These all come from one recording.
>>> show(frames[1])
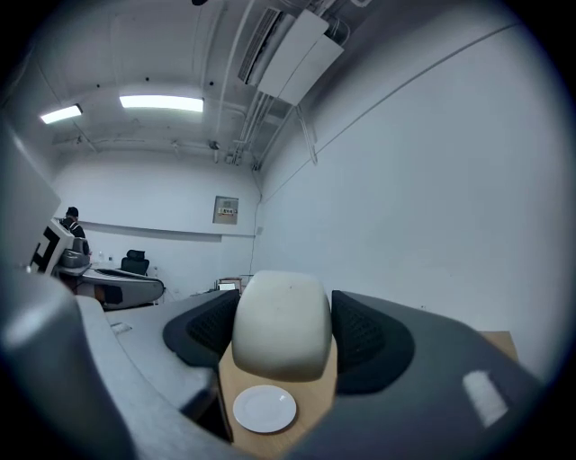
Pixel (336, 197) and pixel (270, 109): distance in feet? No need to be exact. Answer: approx. 5 ft
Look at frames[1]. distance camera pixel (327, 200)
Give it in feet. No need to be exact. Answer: approx. 3 ft
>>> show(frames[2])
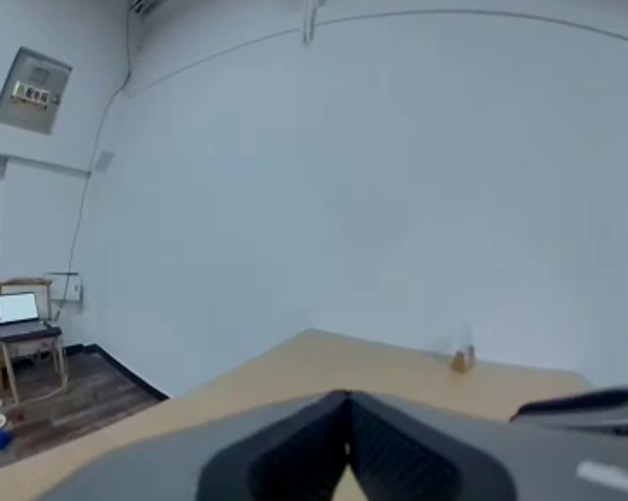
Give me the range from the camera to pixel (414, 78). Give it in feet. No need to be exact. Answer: approx. 3 ft
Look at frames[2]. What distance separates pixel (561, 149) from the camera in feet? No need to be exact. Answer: approx. 2 ft
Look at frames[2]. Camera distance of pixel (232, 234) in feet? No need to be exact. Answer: approx. 4 ft
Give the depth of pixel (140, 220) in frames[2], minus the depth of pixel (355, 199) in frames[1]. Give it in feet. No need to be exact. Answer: 2 ft
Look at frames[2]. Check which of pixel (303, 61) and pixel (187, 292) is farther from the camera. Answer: pixel (187, 292)
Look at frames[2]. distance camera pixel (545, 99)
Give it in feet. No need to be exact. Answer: approx. 2 ft
